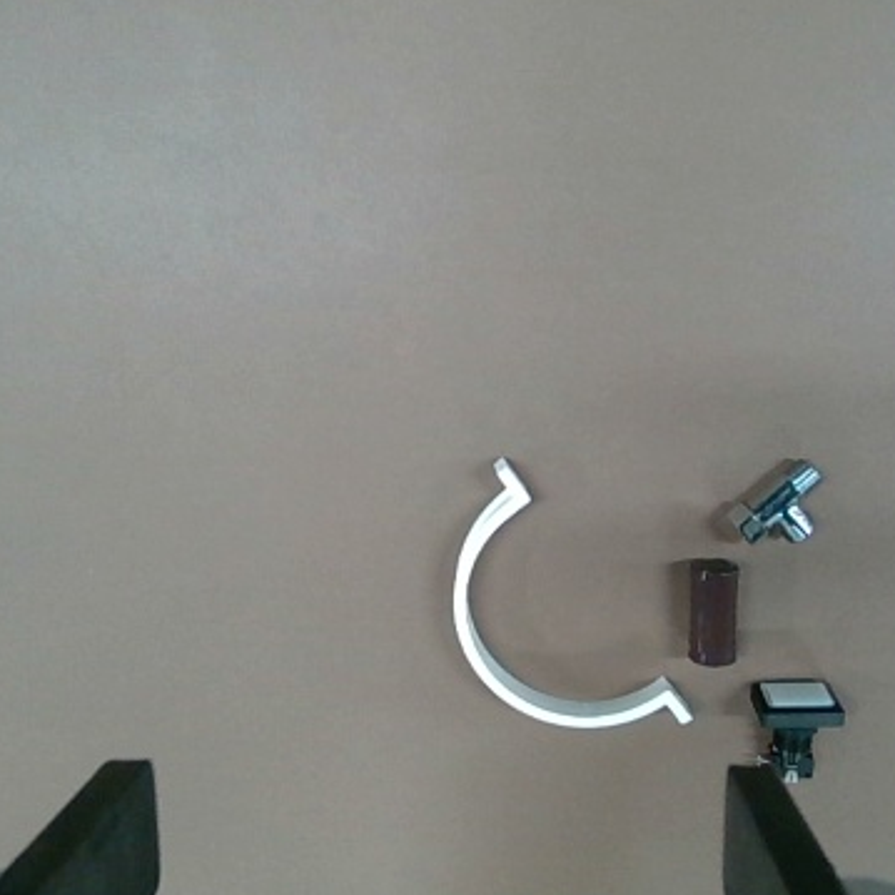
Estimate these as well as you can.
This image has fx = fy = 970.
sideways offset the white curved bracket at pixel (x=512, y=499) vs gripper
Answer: right 0.6 inches
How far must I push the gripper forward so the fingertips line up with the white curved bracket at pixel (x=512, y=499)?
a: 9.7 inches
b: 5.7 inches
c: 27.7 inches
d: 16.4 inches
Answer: d
